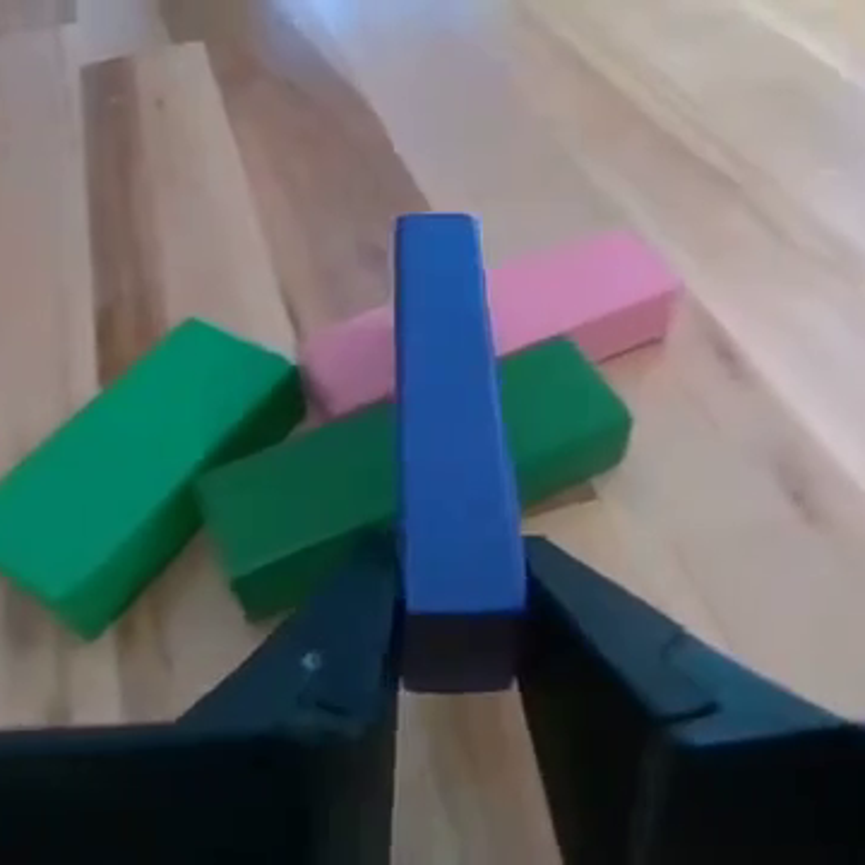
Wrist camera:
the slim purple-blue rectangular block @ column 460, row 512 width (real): 14 millimeters.
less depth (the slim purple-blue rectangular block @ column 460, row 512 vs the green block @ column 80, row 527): The slim purple-blue rectangular block.
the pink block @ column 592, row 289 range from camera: 158 millimeters.
